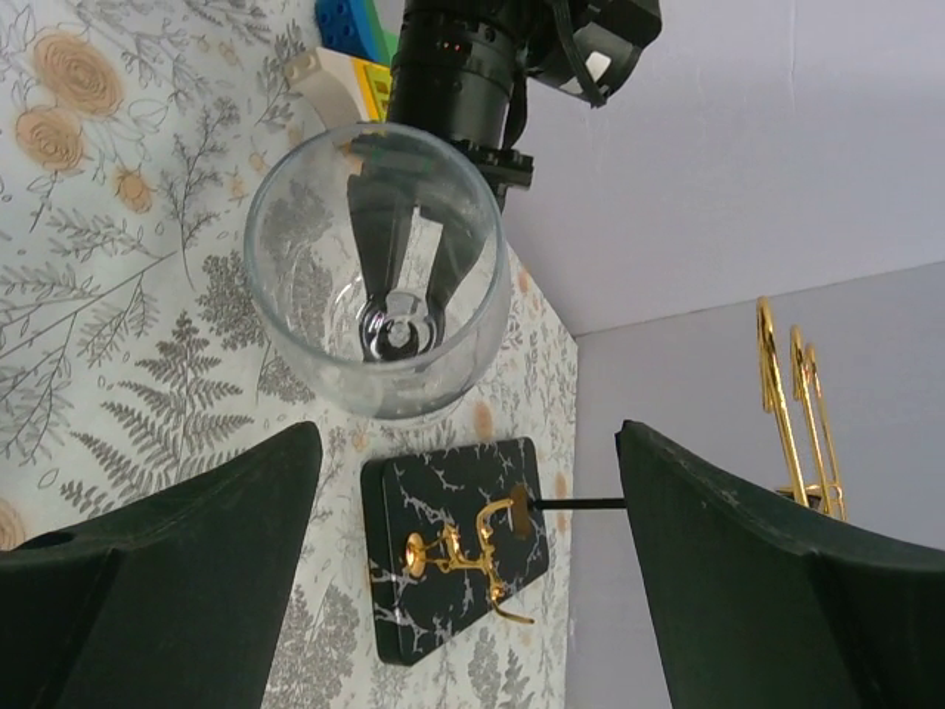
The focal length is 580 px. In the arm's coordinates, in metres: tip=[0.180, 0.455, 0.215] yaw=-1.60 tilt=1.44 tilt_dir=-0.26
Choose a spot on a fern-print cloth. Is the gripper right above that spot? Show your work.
Fern-print cloth: pixel (149, 111)
Going straight down, the gripper lands at: (56, 503)
Gap right in the image ~ -0.018 m (measured in the arm's xy plane; from this camera angle, the point appears right of the landing spot)
Gap up in the image ~ 0.202 m
Image right, in the arm's axes = (cos(yaw), sin(yaw)) = (cos(-1.60), sin(-1.60)) = (-0.029, -1.000)
Image up, in the arm's axes = (-sin(yaw), cos(yaw)) = (1.000, -0.029)
Move = gap right * image right + gap up * image up = -0.018 * (-0.029, -1.000) + 0.202 * (1.000, -0.029) = (0.203, 0.012) m
Goal = tip + move = (0.180, 0.455) + (0.203, 0.012) = (0.383, 0.467) m
Distance to move = sqrt(0.203**2 + 0.012**2) = 0.203 m
Lined up (within 0.02 m)? 0.203 >= 0.02, so no
